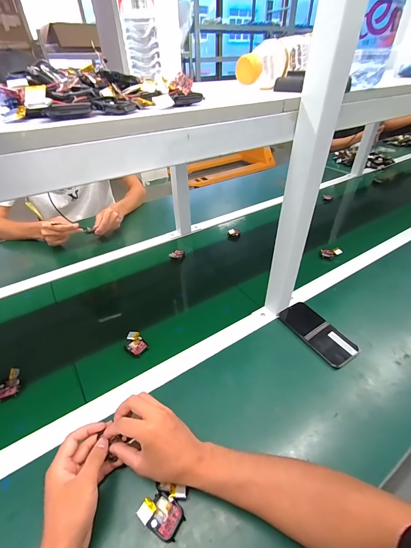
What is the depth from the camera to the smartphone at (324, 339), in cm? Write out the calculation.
Opposite edges: (285, 308), (350, 361)
Real size across the line of sight ≈ 17.6 cm
Size in pixels = sqrt((350 - 285)^2 + (361 - 308)^2) = 84 px
Focal length ≈ 260 px
Distance = focal length * real size / size in pixels = 260 * 17.6 / 84 = 54.5 cm
